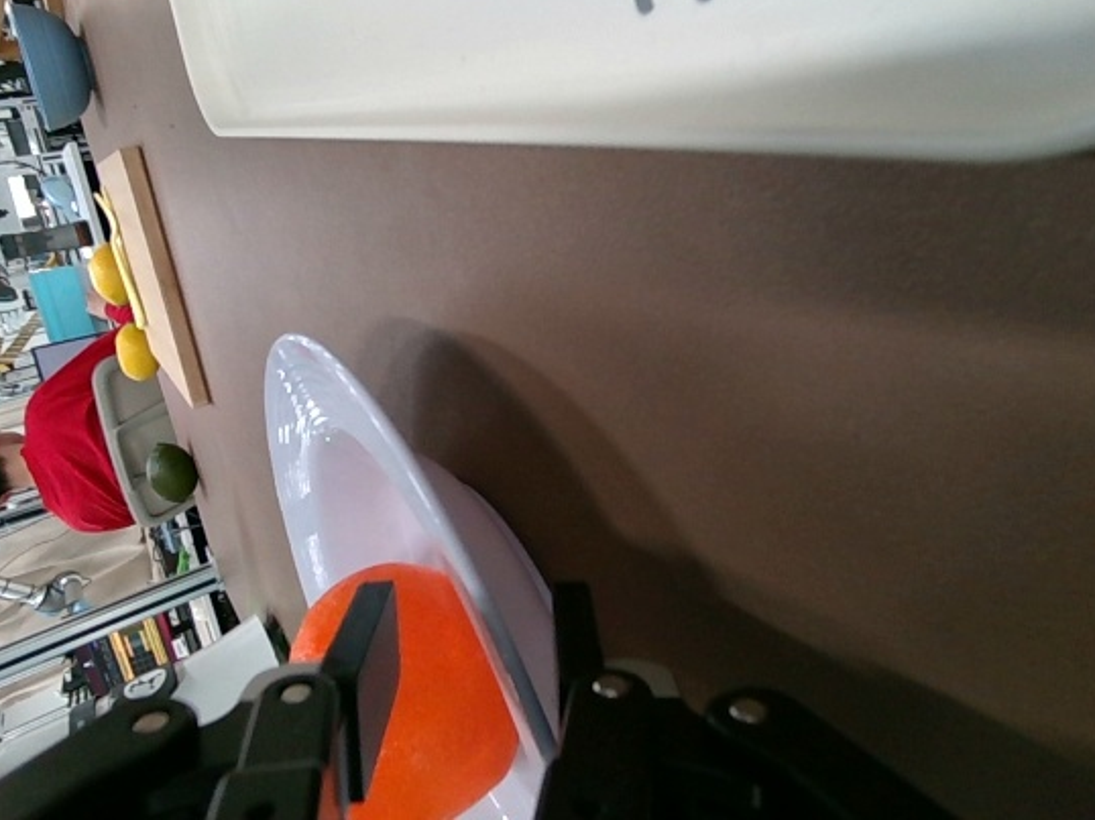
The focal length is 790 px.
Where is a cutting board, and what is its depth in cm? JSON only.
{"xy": [123, 173], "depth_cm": 70.2}
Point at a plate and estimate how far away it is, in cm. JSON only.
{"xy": [363, 503], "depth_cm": 27.2}
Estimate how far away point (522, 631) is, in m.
0.163
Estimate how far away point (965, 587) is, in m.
0.100
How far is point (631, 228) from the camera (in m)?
0.138
